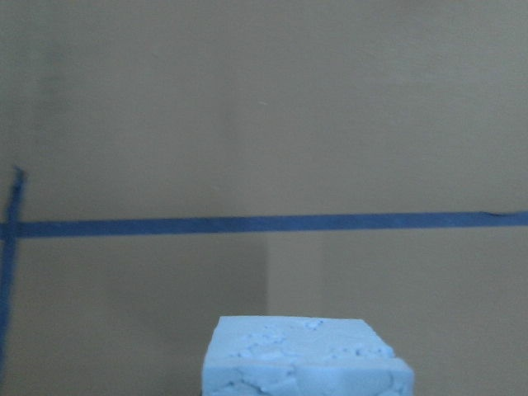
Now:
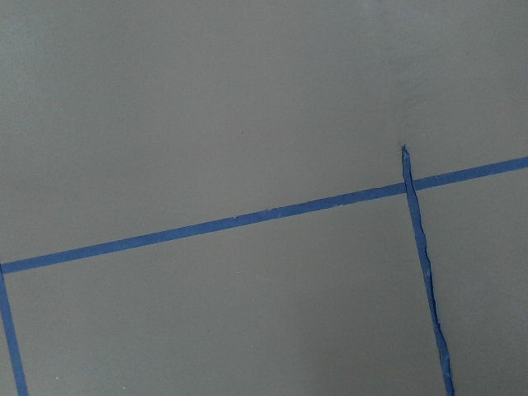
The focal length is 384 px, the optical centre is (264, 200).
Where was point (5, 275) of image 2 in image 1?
out of view
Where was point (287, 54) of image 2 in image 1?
out of view
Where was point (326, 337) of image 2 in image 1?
out of view
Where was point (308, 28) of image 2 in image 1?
out of view
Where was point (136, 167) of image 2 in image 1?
out of view
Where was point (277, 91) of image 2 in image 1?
out of view
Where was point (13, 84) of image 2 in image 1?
out of view
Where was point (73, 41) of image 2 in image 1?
out of view
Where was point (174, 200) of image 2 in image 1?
out of view
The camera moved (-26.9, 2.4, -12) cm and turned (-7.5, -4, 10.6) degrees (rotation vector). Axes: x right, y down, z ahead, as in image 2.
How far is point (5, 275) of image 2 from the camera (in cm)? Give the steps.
In image 1: out of view, so can't triangulate
Estimated depth ≈ 37.4 cm
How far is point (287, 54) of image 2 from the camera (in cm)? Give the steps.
In image 1: out of view, so can't triangulate
Estimated depth ≈ 36.7 cm
